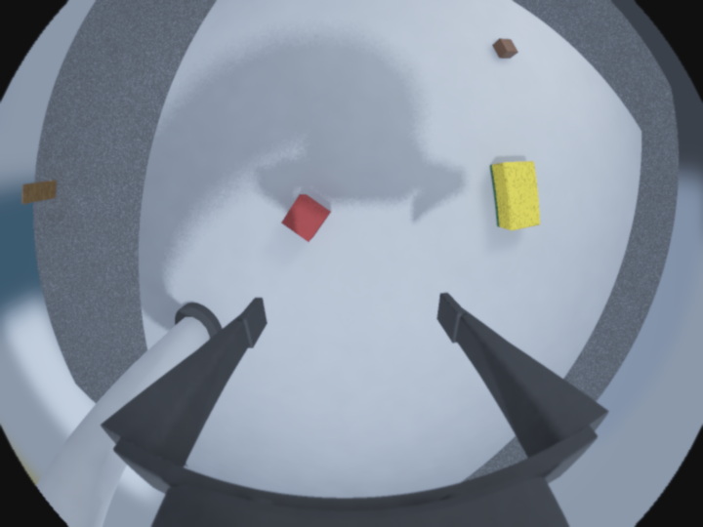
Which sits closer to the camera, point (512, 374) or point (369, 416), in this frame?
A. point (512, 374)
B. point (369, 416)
A. point (512, 374)
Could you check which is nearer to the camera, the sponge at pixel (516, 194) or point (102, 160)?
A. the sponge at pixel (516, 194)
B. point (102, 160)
A. the sponge at pixel (516, 194)
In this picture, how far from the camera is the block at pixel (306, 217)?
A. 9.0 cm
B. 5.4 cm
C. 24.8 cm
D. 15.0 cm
C. 24.8 cm
